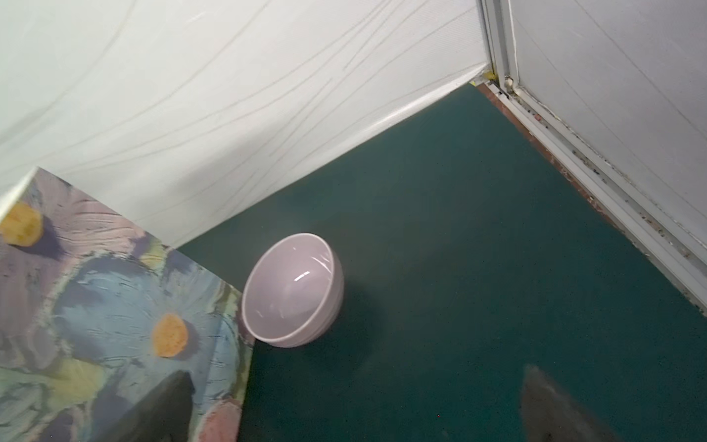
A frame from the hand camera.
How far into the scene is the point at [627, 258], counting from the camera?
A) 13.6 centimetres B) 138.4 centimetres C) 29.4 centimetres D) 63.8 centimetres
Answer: C
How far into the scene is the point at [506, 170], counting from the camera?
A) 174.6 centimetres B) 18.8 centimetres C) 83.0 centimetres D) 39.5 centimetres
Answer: D
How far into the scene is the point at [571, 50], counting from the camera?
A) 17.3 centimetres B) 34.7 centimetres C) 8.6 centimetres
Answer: B
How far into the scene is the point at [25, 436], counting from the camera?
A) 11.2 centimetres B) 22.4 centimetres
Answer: B
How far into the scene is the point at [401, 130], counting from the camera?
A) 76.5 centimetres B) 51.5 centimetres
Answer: B
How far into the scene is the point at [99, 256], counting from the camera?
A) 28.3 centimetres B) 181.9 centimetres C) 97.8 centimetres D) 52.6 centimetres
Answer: A
